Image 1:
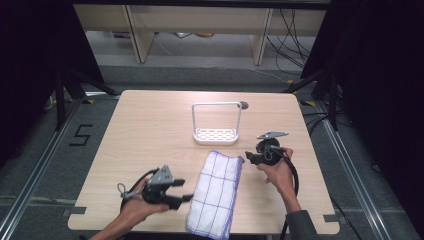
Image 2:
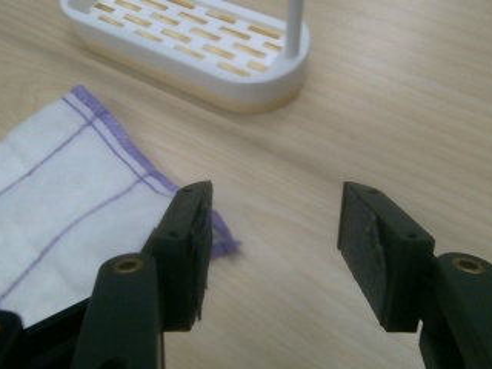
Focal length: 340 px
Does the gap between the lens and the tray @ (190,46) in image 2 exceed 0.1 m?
yep
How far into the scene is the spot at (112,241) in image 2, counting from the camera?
0.166 m
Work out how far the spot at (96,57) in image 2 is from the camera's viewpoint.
0.222 m
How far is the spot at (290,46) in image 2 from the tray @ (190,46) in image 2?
0.067 m
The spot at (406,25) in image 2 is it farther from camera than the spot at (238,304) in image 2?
yep
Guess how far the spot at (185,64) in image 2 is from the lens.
0.182 m
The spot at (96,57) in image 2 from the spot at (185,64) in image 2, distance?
0.080 m
